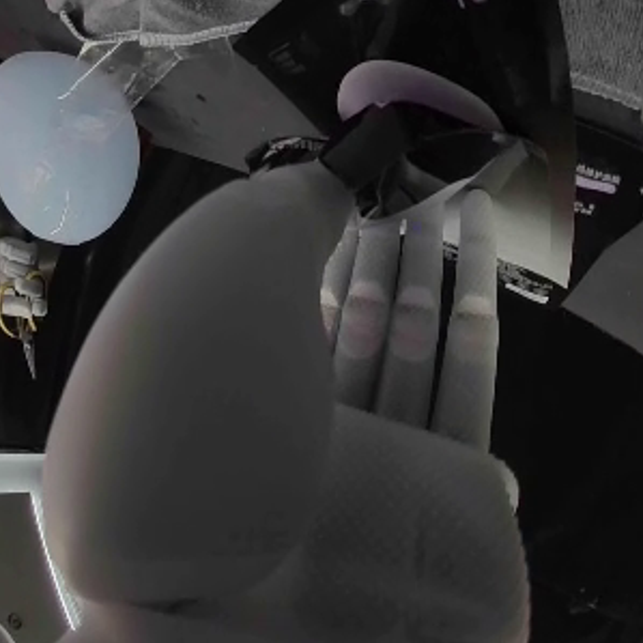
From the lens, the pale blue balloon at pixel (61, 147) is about 17.4 cm away.
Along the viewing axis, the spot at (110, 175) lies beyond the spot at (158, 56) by 9.3 cm.
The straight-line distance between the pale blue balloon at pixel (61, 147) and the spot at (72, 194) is 4.4 cm.
